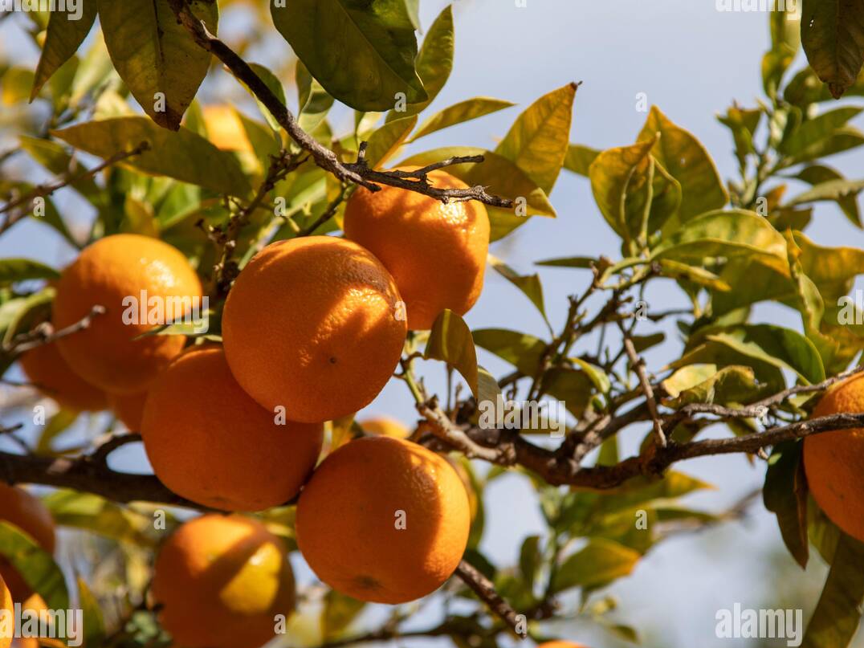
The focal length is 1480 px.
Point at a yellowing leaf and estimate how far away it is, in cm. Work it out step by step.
Location: (160, 152)
Edges: (56, 129), (249, 181)
Span in pixels = √((249 - 56)² + (181 - 129)²) = 200 px
Physical span ≈ 8.6 cm
Distance = focal length · physical span / span in pixels = 1480 · 8.6 / 200 = 63.6 cm
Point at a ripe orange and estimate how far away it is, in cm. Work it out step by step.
Location: (313, 328)
Edges: (313, 236), (313, 420)
Span in pixels = 420 - 236 = 184 px
Physical span ≈ 6.8 cm
Distance = focal length · physical span / span in pixels = 1480 · 6.8 / 184 = 54.7 cm
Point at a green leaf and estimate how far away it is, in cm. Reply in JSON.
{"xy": [828, 628], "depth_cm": 63.6}
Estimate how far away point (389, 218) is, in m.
0.586
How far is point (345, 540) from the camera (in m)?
0.585
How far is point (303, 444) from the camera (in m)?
0.595
